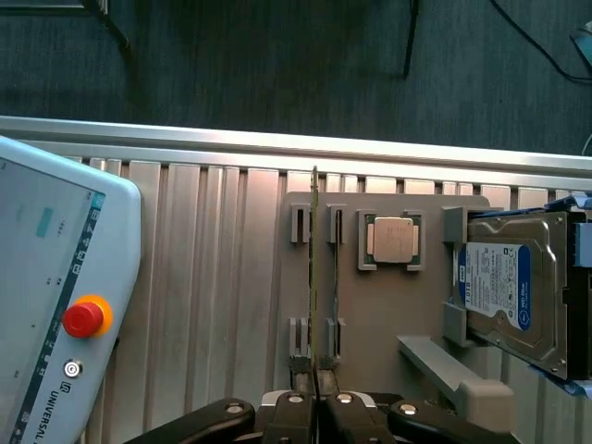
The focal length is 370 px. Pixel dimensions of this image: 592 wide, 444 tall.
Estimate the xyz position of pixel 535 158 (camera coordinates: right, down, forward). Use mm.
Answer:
(250, -70, 375)

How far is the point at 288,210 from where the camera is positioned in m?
0.36

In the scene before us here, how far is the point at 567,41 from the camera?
4.191 ft

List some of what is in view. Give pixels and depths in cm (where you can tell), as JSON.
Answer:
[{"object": "red stop button", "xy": [84, 317], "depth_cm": 30.1}, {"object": "ram", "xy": [314, 278]}, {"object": "processor chip", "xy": [390, 239], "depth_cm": 34.7}, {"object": "grey holder", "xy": [370, 315], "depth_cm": 35.8}, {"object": "hard drive", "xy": [504, 288], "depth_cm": 27.1}]

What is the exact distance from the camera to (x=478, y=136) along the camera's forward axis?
1240mm

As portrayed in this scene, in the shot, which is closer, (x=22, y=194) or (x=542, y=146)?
(x=22, y=194)

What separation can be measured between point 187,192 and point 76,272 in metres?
0.12

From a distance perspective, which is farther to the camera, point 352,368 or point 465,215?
point 352,368

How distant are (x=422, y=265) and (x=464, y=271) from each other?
38 millimetres

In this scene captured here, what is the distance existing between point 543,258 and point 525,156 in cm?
18.9

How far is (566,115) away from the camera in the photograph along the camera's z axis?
49.60 inches

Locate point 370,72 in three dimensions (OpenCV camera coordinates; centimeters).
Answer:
(25.6, -52.4, 123.5)

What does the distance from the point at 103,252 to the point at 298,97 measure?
3.351 ft

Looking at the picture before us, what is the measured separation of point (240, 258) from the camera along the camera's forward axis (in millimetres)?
366

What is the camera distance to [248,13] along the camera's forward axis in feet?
4.02

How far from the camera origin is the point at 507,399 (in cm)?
22.2

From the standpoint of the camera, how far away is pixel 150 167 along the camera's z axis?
0.36 meters

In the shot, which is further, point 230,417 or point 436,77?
point 436,77
